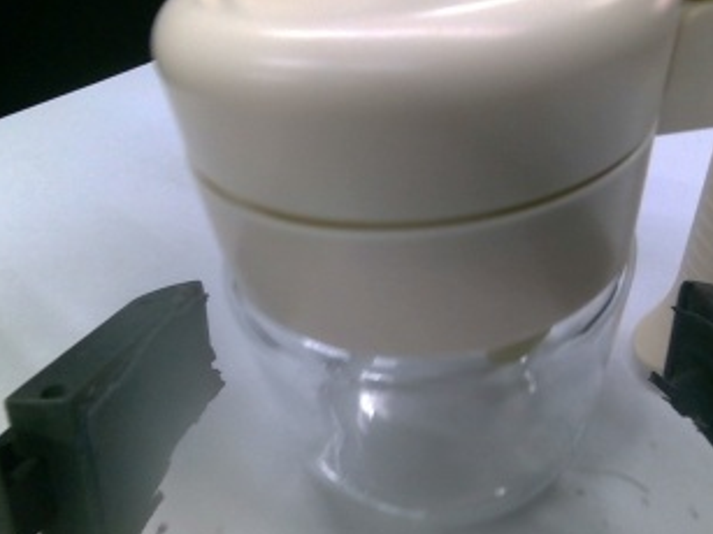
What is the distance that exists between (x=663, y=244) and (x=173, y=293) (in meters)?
0.175

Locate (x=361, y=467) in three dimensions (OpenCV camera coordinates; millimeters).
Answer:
(1, 54, 137)

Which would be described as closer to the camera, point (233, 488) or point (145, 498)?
point (145, 498)

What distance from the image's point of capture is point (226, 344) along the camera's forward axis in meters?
0.178

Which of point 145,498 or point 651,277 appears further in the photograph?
point 651,277

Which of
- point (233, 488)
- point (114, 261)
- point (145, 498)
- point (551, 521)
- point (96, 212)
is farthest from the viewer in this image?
point (96, 212)

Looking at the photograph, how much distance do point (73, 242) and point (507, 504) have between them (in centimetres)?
21.7

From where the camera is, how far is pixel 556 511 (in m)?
0.119

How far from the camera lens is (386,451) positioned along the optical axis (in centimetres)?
13.9

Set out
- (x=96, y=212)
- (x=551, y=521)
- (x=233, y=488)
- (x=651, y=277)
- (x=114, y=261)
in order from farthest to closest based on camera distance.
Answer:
1. (x=96, y=212)
2. (x=114, y=261)
3. (x=651, y=277)
4. (x=233, y=488)
5. (x=551, y=521)

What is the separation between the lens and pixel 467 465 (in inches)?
5.19

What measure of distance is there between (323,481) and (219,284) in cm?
9.6

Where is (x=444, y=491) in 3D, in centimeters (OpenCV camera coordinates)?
(2.3, 5.8, 12.8)

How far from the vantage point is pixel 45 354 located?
0.189 m

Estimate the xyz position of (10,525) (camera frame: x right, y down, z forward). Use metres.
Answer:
(-0.033, 0.025, 0.051)

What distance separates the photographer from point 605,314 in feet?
0.529

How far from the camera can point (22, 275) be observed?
22.8 cm

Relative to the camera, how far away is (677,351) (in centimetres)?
8.0

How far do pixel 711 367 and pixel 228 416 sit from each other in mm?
128

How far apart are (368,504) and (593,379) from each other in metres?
0.074

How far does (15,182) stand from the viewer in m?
0.296

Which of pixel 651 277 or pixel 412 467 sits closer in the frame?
pixel 412 467

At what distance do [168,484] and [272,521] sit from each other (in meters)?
0.033
